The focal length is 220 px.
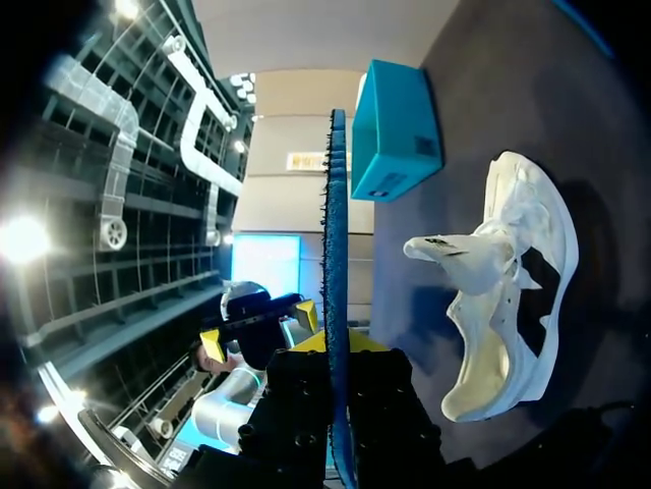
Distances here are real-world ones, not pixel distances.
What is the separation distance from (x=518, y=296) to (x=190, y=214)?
607.8 centimetres

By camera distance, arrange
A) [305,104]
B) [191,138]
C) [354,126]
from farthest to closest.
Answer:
[191,138], [305,104], [354,126]

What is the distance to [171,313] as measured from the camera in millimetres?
3673

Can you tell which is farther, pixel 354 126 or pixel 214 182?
pixel 214 182

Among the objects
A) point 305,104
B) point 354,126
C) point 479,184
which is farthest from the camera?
point 305,104

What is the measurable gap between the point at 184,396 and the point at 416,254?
21.102 ft

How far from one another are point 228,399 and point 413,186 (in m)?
0.730

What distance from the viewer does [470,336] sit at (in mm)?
179

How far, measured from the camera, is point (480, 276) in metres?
0.123

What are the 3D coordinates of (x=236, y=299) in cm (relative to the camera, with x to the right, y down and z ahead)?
(-14.3, 6.7, 26.7)

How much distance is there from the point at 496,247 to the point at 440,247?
2.33 inches

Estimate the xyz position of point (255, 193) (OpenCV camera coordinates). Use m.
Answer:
(-0.882, -0.601, 2.069)

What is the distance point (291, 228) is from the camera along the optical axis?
6.520 feet

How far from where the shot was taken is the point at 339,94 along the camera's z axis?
1859mm

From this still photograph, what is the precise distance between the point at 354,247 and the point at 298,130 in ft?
4.944

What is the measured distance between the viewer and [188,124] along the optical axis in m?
3.216

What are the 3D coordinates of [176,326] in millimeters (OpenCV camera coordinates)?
(-3920, 1818, 3794)

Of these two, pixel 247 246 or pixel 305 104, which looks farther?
pixel 305 104

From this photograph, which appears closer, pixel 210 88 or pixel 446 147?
pixel 446 147

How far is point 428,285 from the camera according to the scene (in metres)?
0.448

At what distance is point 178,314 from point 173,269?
112.2 centimetres

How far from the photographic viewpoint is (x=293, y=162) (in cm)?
217.6

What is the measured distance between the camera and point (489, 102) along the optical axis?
0.685 ft
